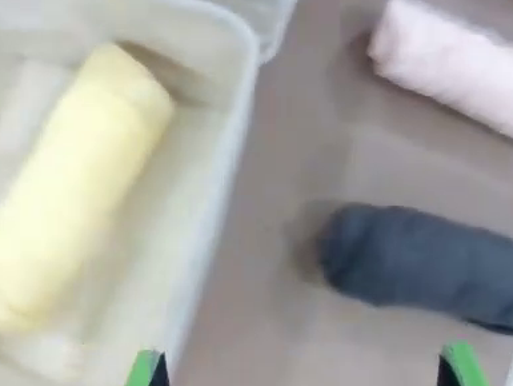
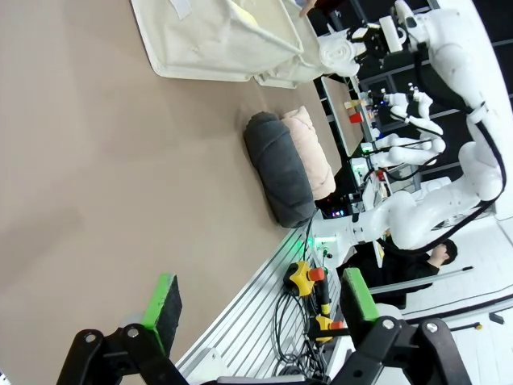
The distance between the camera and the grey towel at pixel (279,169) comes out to 0.49m.
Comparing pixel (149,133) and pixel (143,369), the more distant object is pixel (149,133).
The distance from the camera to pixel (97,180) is 0.25m.
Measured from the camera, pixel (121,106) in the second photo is 0.29m away.
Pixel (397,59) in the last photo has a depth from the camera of 3.62m.
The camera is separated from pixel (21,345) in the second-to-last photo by 0.35m.
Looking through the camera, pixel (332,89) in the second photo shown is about 2.01m away.
